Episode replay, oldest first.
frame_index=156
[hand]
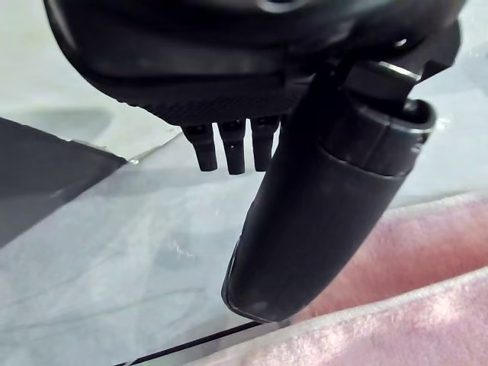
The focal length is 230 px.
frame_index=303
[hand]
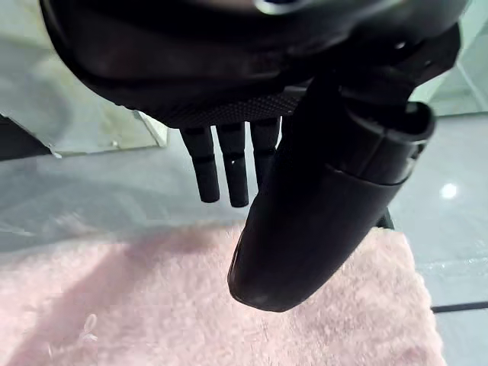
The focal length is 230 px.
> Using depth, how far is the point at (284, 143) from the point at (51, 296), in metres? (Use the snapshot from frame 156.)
My estimate is 0.385 metres.
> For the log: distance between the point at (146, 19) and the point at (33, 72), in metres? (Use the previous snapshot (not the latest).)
That's roughly 0.172 metres.
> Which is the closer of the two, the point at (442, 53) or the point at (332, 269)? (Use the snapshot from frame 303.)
The point at (442, 53) is closer.
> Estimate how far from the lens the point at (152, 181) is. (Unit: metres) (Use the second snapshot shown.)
Close to 0.305 metres.
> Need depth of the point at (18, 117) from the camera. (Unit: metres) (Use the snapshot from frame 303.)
Roughly 0.252 metres from the viewpoint.
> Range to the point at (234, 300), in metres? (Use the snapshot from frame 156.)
0.082 metres, roughly.
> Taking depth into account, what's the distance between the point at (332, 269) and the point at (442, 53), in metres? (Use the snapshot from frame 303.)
The distance is about 0.060 metres.
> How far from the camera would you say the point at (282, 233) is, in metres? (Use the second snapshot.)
That's 0.064 metres.
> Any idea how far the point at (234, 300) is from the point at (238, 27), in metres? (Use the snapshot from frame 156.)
Just about 0.080 metres.
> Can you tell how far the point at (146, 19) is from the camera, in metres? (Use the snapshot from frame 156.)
About 0.043 metres.
